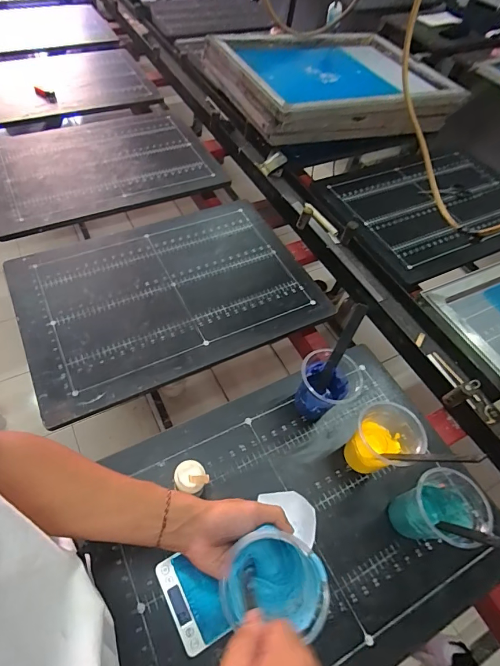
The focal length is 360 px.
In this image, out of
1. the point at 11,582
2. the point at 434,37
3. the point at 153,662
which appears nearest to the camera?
the point at 11,582

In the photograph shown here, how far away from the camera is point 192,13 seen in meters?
1.438

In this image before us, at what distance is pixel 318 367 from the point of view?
2.013 ft

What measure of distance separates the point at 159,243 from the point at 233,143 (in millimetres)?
440

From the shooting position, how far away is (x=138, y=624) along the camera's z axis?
450 mm

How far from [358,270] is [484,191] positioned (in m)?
0.496

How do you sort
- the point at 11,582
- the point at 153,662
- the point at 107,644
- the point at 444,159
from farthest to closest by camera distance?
the point at 444,159
the point at 153,662
the point at 107,644
the point at 11,582

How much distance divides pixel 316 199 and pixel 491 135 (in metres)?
1.452

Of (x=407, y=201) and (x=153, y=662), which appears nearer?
(x=153, y=662)

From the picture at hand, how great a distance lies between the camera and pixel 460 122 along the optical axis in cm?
188.3

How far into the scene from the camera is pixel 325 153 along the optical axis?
105.4 cm

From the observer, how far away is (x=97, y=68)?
1.215 meters

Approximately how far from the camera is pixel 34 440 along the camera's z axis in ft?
1.173

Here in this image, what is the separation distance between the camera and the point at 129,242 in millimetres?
796

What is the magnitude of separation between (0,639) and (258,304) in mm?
618

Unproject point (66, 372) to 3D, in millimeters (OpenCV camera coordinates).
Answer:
(-331, 68, 611)

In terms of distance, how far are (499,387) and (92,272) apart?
81.1cm

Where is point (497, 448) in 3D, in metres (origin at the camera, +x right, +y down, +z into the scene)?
(0.403, 0.191, 0.670)

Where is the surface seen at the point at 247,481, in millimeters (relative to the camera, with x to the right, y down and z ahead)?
(-11, 230, 575)

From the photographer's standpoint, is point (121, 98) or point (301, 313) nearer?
point (301, 313)

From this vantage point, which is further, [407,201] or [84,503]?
[407,201]

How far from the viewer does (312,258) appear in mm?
870

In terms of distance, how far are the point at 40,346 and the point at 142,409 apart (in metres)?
0.783
